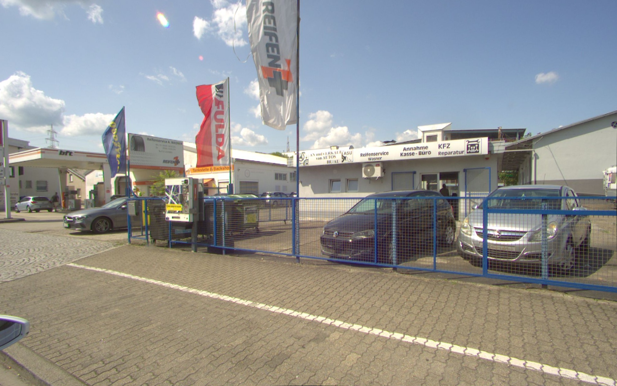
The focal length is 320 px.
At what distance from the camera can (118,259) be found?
7.15 metres

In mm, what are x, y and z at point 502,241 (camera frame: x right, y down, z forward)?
(3152, 665, 5138)

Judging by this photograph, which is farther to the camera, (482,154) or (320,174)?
(320,174)

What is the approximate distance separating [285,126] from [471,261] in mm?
4587

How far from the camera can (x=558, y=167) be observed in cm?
2687

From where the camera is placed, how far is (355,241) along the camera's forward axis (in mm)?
5831

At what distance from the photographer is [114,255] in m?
7.63

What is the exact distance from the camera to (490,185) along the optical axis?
488 inches

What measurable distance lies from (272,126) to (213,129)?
285 inches

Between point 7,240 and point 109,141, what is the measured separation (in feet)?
24.6

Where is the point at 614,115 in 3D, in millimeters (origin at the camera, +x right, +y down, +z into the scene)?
(24157, -6290, 24939)

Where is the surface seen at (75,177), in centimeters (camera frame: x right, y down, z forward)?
(-4899, -425, 6610)

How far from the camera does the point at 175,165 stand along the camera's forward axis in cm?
1082

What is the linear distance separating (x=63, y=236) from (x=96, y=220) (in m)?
1.19

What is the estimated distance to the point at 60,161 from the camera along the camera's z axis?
27743 mm

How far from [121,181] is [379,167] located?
1559 inches

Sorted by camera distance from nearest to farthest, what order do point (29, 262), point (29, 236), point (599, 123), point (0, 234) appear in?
point (29, 262)
point (29, 236)
point (0, 234)
point (599, 123)

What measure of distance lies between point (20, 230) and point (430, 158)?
17448 mm

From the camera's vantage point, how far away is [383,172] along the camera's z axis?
14.5 metres

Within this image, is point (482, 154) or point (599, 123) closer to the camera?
point (482, 154)

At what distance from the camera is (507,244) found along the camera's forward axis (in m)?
5.14

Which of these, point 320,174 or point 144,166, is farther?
point 320,174

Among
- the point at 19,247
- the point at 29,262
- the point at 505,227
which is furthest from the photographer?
the point at 19,247
